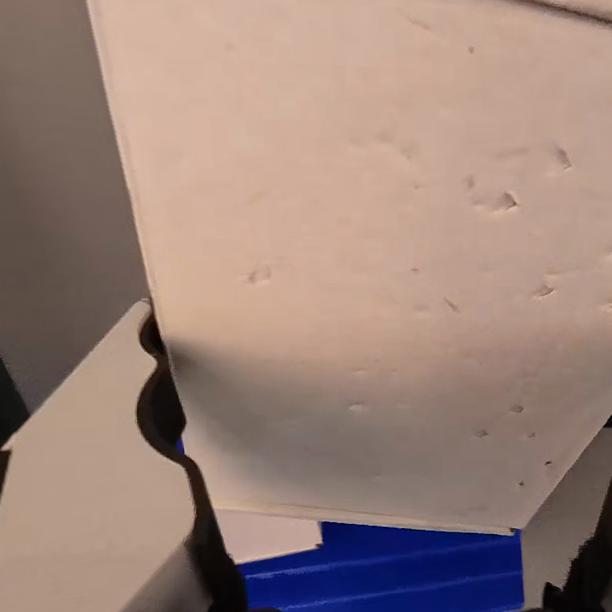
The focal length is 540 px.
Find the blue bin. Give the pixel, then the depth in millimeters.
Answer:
(385, 586), 399 millimeters

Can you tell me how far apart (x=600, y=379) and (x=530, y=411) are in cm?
1.8

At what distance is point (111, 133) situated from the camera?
0.948ft

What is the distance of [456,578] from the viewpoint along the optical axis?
1.293 feet

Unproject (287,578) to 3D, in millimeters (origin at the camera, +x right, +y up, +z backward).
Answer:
(-8, -211, -418)

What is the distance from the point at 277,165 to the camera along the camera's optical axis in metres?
0.088

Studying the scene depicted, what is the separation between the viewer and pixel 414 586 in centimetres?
39.6

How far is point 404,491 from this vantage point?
15.1 centimetres

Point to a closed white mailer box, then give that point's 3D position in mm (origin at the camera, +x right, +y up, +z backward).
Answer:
[434, 160], at (21, 22, -82)

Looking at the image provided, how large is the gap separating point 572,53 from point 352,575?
419 mm

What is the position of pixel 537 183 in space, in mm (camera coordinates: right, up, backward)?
(38, 19, -81)

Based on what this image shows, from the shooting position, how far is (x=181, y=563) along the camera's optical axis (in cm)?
7.1

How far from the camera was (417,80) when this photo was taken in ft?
0.244

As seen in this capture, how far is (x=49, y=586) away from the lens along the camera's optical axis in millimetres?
71
